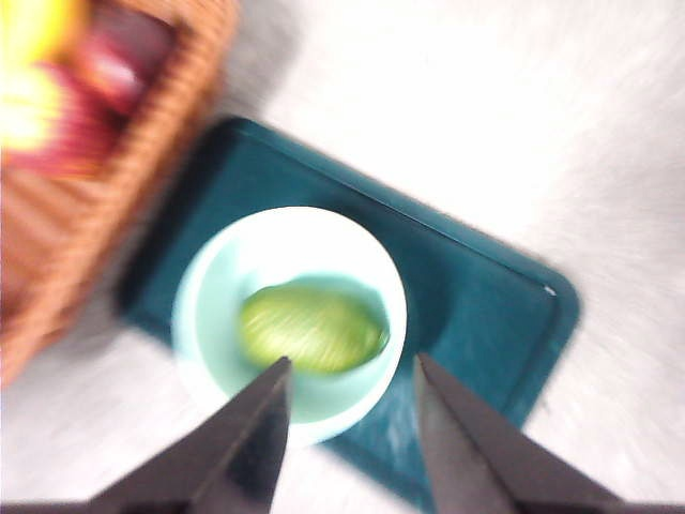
Work out how far the spot at 285,154 is from the camera's viewpoint. Report lengths in centimeters.

33

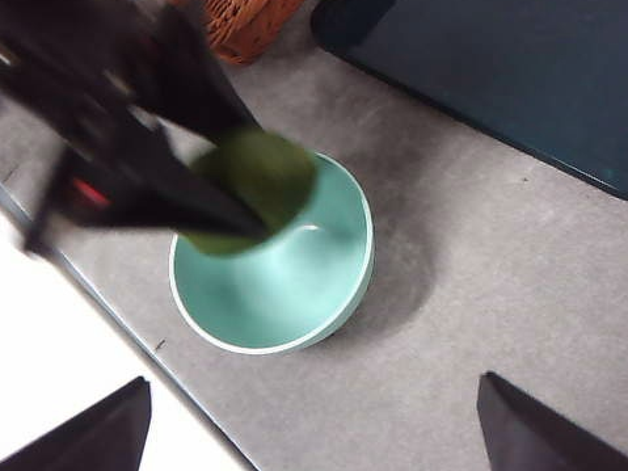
Work out how far the bowl at 293,294 is from the camera's viewpoint. Report lengths in centimeters.

36

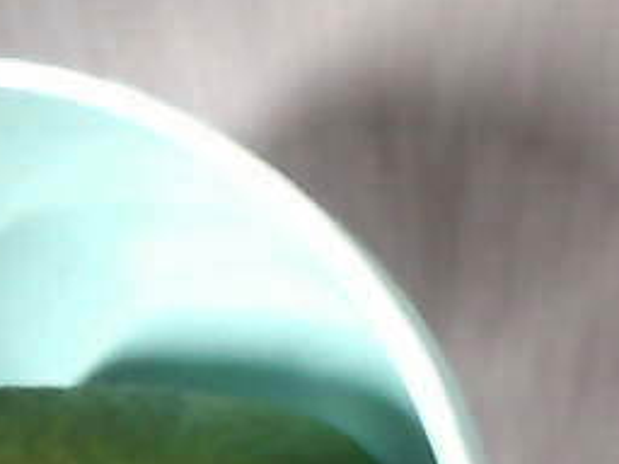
Work out how far the spot at 559,356 is from the camera's viewpoint. Report lengths in centimeters.

18

